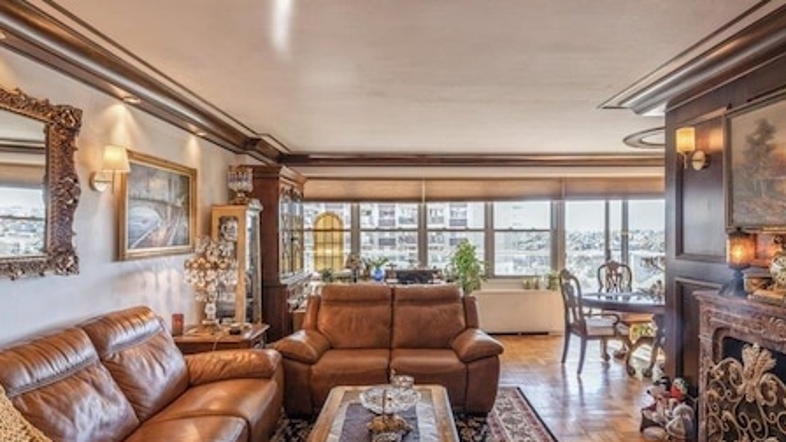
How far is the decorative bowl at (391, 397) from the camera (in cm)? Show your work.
Edges: (360, 400), (417, 398)
Actual size: about 29.5 cm
Apparent size = sqrt((417 - 360)^2 + (400 - 398)^2) = 57 px
Focal length: about 490 px
Distance = focal length * actual size / apparent size = 490 * 29.5 / 57 = 253.6 cm
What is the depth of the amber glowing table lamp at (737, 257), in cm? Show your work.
Edges: (741, 227), (734, 295)
Actual size: about 35.2 cm
Apparent size = sqrt((741 - 734)^2 + (295 - 227)^2) = 68 px
Distance = focal length * actual size / apparent size = 490 * 35.2 / 68 = 253.6 cm
